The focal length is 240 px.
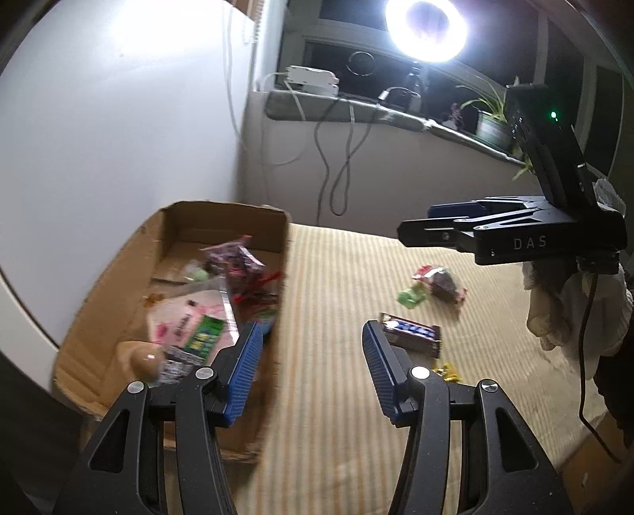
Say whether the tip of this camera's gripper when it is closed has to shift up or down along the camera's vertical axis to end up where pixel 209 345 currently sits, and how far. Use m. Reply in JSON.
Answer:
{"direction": "down", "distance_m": 0.024}

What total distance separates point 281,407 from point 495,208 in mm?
244

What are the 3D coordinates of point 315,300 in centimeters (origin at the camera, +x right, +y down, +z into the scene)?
(0.3, 4.2, 26.7)

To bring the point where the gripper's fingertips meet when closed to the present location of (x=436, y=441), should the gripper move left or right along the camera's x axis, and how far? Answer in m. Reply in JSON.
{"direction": "right", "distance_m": 0.032}

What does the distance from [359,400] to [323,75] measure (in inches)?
27.59

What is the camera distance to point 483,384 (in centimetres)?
6.2

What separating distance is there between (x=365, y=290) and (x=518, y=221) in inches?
8.16

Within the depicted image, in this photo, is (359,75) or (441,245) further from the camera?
(359,75)

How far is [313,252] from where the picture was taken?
328mm

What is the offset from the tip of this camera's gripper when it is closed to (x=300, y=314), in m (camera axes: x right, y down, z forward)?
(-0.013, 0.020, 0.118)

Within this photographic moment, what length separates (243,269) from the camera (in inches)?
8.40

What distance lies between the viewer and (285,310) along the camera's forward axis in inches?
9.81

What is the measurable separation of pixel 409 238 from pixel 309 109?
516 mm

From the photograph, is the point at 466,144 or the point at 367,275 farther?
the point at 466,144

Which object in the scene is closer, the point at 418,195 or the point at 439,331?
the point at 439,331

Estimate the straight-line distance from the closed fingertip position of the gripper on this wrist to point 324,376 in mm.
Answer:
97

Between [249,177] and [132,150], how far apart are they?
47.5 cm

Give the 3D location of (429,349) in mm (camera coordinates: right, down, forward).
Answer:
(119, 89, 216)

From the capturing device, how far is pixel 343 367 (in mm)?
208

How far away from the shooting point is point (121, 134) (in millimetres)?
156

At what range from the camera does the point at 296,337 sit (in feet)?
0.744

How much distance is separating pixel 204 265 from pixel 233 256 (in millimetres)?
56

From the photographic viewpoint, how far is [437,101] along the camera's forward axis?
3.368 feet

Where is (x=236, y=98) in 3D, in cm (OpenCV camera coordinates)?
(-17.0, -36.5, 43.6)

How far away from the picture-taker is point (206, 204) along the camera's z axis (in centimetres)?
27.6

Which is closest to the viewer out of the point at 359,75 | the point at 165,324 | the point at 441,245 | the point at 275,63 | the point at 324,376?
the point at 441,245

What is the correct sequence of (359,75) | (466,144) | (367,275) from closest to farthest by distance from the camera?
(367,275)
(466,144)
(359,75)
